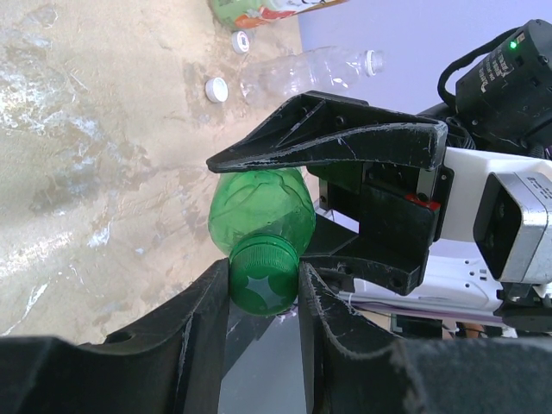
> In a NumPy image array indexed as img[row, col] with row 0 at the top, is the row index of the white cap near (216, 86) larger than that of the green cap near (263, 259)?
no
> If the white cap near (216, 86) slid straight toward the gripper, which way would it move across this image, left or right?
right
